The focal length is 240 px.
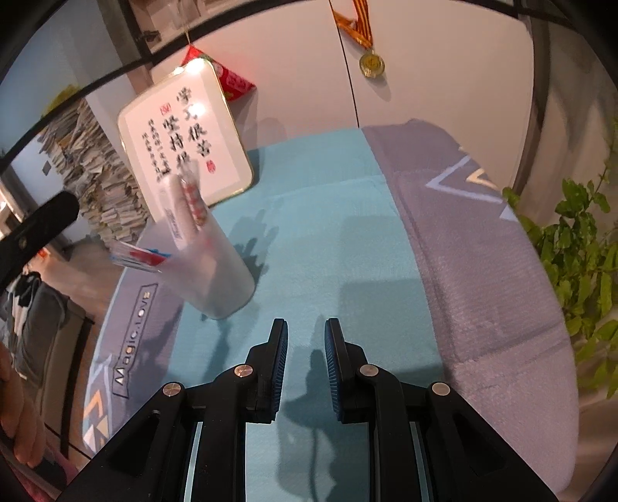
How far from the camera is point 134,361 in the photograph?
0.690 ft

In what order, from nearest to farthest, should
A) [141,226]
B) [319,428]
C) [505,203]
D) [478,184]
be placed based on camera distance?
[319,428] → [505,203] → [478,184] → [141,226]

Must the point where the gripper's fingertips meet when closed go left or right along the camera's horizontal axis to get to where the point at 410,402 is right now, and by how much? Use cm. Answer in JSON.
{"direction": "right", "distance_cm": 3.4}

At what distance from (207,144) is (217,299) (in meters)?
0.246

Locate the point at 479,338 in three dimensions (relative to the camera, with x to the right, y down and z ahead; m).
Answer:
(0.138, 0.060, 0.147)

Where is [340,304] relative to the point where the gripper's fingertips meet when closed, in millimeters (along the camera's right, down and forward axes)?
(28, -1, 72)

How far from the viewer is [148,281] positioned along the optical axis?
0.284 m

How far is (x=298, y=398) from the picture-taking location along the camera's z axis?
0.161 metres

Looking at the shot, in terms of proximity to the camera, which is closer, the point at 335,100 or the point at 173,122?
the point at 173,122

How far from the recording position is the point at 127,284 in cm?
29.7

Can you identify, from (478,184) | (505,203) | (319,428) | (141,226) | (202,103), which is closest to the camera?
(319,428)

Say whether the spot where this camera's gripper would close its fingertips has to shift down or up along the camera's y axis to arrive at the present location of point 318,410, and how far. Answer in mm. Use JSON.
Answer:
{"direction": "down", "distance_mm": 72}

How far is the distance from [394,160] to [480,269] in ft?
0.662

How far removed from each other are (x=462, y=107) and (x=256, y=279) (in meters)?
0.641

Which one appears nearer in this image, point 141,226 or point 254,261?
point 254,261

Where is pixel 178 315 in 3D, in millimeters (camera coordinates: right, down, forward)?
(-145, 59, 237)

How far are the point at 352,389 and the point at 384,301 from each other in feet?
0.424

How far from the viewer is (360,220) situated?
0.827 ft

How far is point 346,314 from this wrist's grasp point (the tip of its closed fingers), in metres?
0.073

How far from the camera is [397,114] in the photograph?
1.592 ft

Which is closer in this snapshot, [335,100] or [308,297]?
[308,297]

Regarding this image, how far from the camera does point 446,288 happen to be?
0.182 metres

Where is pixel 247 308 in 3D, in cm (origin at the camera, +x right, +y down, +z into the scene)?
(-5.7, 4.3, 22.2)

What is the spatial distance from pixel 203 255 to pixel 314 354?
0.115 meters

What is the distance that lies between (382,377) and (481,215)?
240mm

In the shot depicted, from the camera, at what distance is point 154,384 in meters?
0.188

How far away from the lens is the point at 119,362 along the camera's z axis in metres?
0.213
